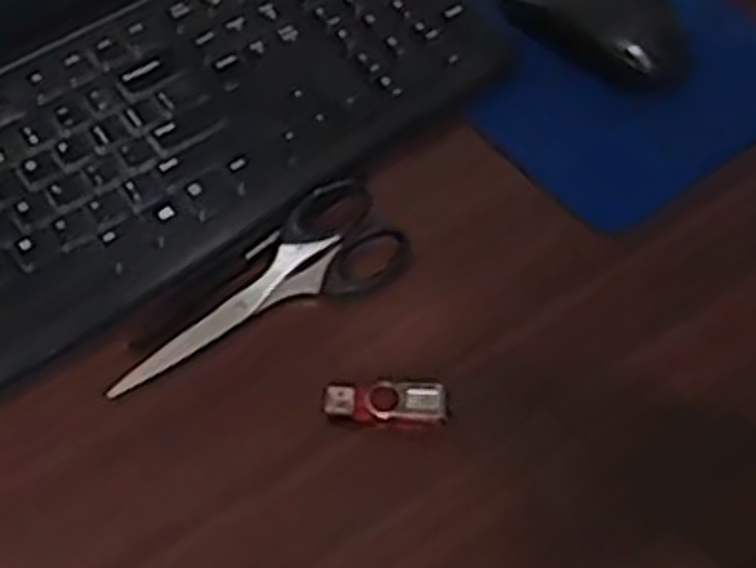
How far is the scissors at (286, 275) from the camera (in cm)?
55.7
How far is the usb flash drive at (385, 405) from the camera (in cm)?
51.7
